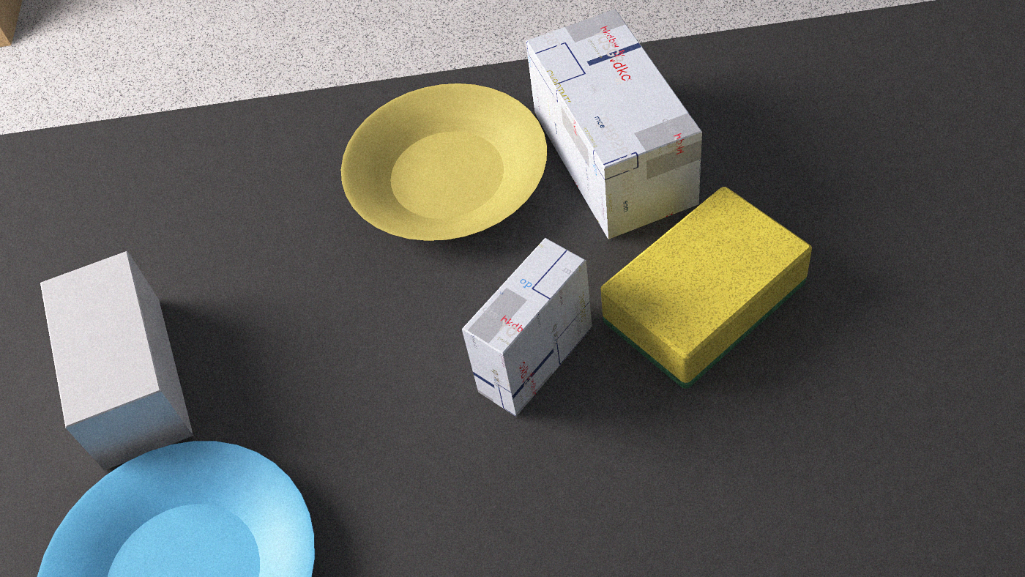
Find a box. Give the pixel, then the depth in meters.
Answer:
(113, 362), 0.673 meters

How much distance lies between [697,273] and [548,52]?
191 mm

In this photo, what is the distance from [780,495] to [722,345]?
0.317 ft

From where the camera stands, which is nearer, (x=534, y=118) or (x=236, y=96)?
(x=534, y=118)

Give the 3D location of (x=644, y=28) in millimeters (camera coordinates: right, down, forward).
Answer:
(231, -455, 1963)

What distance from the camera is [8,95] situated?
2.038 meters

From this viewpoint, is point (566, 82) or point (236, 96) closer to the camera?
point (566, 82)

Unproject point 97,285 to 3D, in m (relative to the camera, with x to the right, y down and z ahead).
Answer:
(-0.262, -0.002, 0.709)

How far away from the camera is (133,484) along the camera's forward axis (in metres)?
0.674

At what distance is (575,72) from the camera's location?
0.749 meters

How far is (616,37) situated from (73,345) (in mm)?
404

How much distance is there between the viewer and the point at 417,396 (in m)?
0.704

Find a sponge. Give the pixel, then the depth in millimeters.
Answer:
[705, 285], 683 millimeters

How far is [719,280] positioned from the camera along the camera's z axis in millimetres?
684

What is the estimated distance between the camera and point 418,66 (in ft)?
6.454

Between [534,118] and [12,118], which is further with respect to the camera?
[12,118]

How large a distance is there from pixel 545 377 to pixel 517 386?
34 mm

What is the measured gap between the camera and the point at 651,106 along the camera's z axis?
2.377 ft

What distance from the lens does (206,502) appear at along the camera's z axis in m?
0.672
